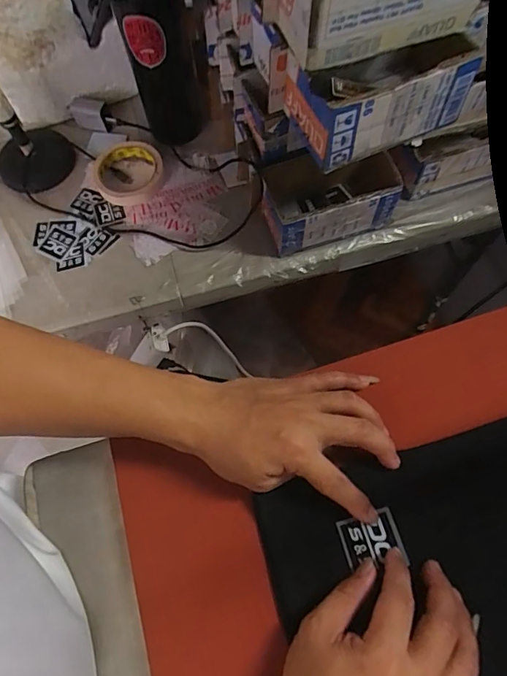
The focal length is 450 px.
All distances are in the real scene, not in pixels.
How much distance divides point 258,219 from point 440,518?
1.365 feet

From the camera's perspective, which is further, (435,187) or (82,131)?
(82,131)

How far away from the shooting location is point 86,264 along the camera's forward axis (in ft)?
1.983

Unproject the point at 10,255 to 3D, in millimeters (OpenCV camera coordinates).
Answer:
(-331, -113, 617)

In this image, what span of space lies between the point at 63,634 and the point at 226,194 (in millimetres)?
533

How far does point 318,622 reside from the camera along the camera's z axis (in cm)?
30.0

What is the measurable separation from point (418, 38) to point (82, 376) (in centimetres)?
38.4

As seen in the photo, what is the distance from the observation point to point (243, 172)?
62.3cm

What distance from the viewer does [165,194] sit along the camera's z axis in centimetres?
63.9

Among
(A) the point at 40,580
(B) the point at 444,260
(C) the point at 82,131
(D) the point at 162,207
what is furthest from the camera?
(B) the point at 444,260

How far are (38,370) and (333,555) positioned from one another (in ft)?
0.830

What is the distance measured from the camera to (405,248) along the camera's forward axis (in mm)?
625

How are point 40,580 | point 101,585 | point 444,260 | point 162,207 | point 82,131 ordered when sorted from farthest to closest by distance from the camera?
point 444,260 > point 82,131 > point 162,207 > point 101,585 > point 40,580

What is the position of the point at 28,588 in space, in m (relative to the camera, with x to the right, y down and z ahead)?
(-0.141, 0.156, 0.283)

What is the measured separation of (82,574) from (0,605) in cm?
12.5

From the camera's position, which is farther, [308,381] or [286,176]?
[286,176]

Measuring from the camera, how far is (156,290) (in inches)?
22.73

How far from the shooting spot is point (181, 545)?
1.141 feet

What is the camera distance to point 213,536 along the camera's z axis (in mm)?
350

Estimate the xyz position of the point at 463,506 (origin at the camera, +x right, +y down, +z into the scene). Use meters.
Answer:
(0.175, 0.140, 0.377)

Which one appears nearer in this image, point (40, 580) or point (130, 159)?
point (40, 580)

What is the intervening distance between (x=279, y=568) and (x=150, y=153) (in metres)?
0.556

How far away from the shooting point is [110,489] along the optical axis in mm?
382
